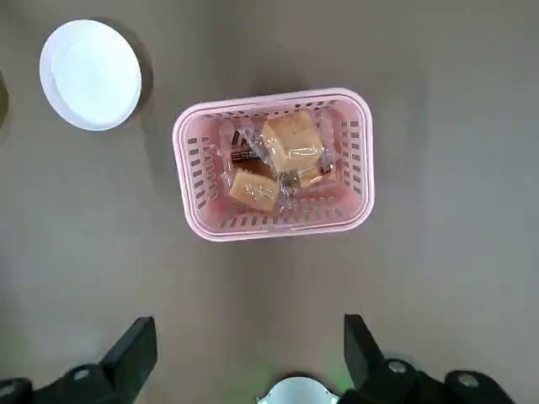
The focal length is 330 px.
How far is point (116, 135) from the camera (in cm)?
61.3
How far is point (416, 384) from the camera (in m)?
0.090
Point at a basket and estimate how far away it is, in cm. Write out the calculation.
Location: (274, 222)
Edge pixels: (179, 177), (373, 156)
Size in pixels = √((373 − 179)² + (177 − 156)²) = 195 px
True size ≈ 27.7 cm
Depth = focal length × true size ÷ size in pixels = 330 × 27.7 ÷ 195 = 46.9 cm
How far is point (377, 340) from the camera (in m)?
0.681
